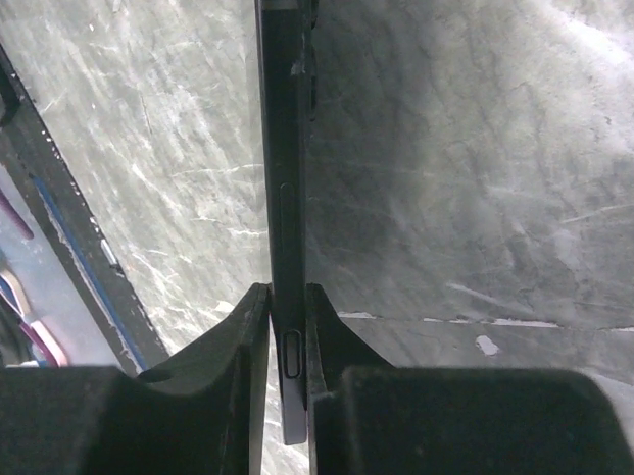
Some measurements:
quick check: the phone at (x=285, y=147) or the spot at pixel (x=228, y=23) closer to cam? the phone at (x=285, y=147)
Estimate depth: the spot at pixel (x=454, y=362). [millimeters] 148 millimeters
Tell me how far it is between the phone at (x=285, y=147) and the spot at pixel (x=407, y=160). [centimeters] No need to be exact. 4 centimeters
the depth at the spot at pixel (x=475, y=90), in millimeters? 105 millimeters
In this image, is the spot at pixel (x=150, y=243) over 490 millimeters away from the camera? no
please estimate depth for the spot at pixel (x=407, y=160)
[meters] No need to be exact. 0.12 meters
